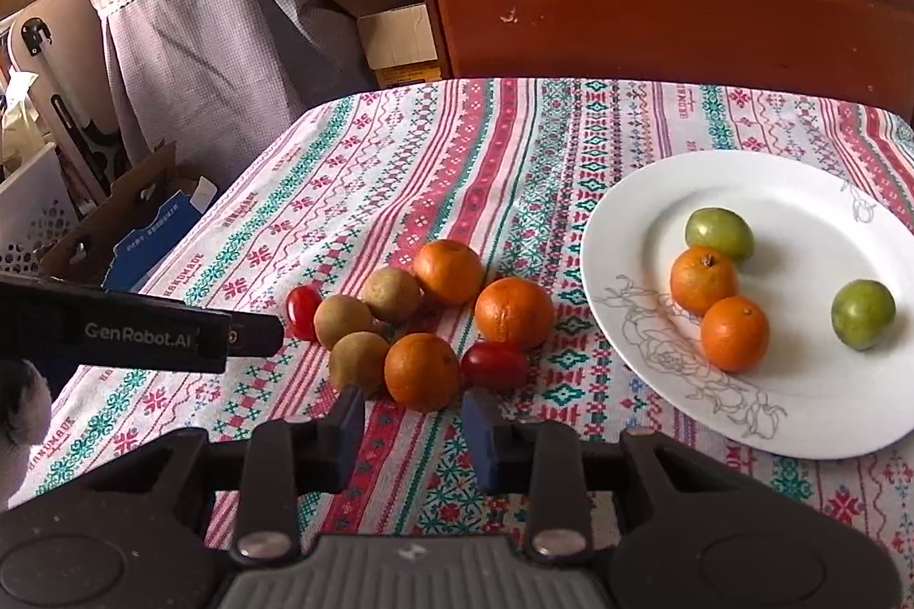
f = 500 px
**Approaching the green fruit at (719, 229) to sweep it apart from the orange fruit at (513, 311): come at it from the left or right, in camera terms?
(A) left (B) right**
A

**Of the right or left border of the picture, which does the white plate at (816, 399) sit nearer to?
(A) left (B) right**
B

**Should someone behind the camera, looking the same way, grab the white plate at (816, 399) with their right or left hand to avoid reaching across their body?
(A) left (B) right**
B

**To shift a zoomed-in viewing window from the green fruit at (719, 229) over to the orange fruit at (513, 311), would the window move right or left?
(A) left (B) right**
A

